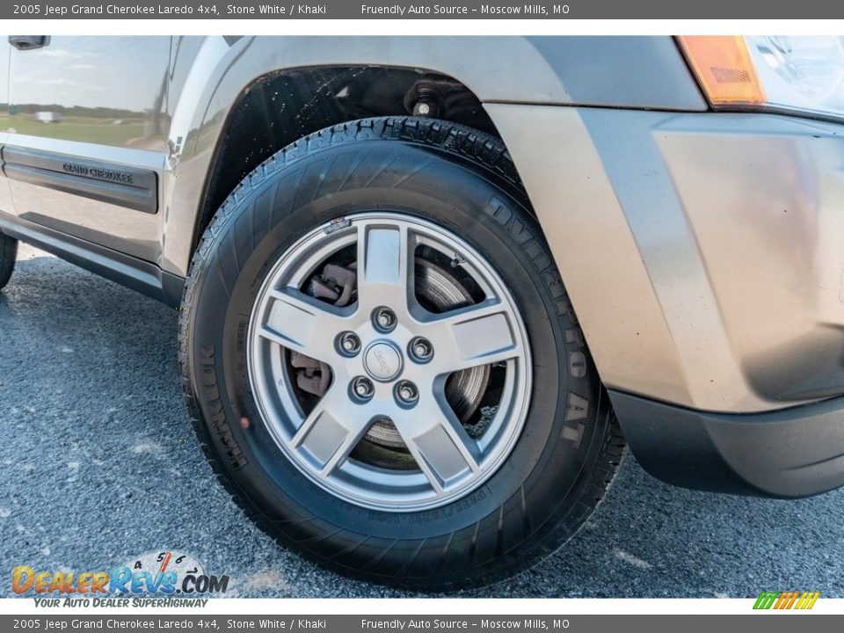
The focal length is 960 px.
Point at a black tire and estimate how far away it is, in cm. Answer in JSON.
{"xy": [525, 265], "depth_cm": 140.7}
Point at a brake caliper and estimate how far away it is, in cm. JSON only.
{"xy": [339, 296], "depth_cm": 159.1}
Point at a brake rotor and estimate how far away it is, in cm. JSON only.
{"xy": [432, 301], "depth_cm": 156.1}
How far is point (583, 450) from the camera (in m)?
1.408
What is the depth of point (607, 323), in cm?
134.3
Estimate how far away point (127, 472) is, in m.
1.843
